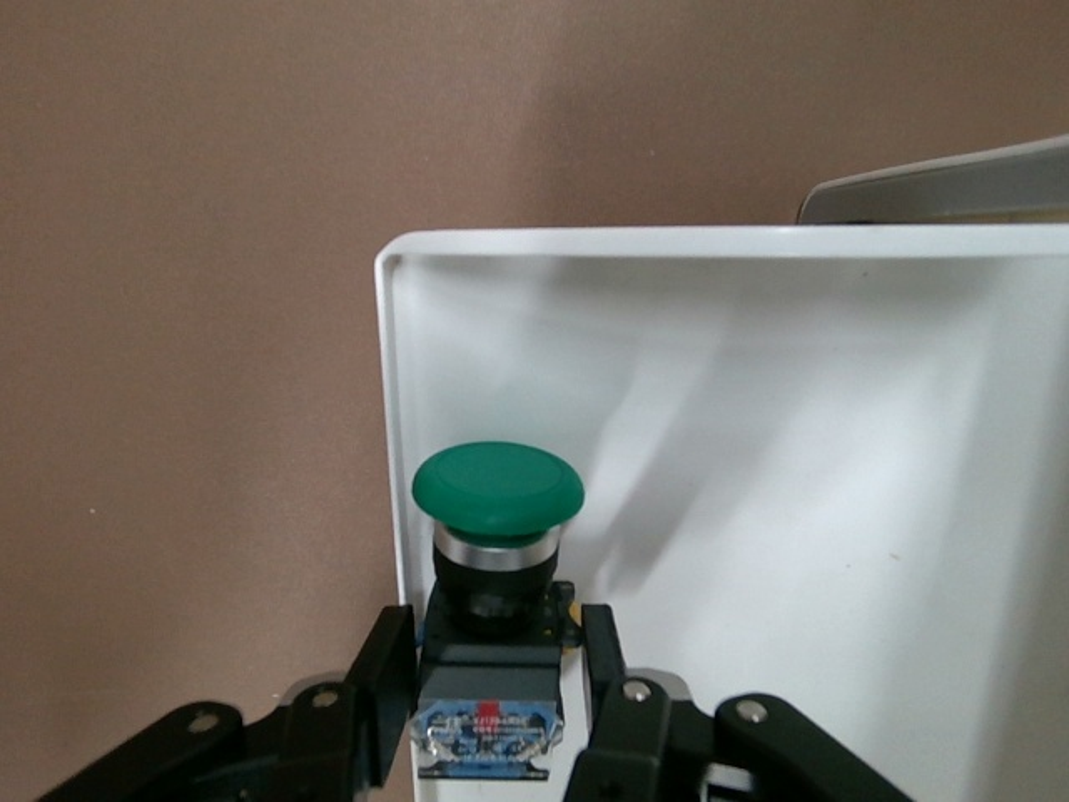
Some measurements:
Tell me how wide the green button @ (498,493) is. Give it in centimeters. 3.6
